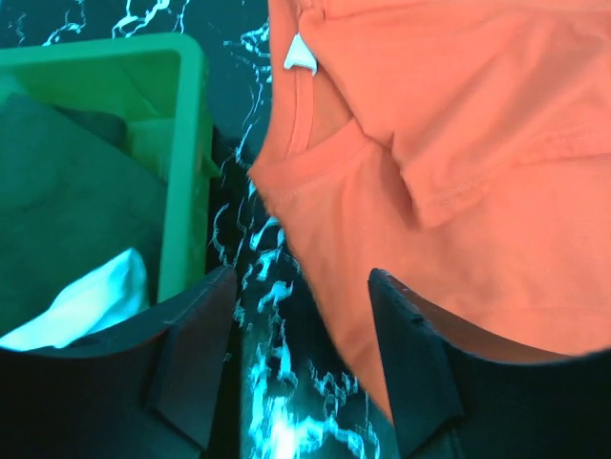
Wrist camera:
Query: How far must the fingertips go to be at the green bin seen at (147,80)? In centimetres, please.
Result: 15.8 cm
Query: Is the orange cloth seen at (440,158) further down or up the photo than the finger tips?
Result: up
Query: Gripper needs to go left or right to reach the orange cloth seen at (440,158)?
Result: right
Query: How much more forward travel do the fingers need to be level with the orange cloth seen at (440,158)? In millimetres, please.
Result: 85 mm
